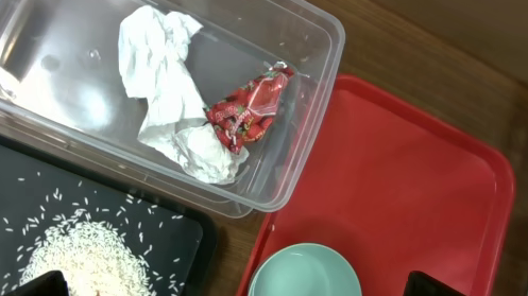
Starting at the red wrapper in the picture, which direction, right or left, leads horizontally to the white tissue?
Left.
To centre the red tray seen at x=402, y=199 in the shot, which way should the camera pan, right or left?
Right.
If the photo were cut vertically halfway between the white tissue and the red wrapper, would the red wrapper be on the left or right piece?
Right.
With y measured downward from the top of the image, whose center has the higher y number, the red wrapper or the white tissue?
The red wrapper.
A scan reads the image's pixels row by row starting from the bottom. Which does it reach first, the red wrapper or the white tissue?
The red wrapper.
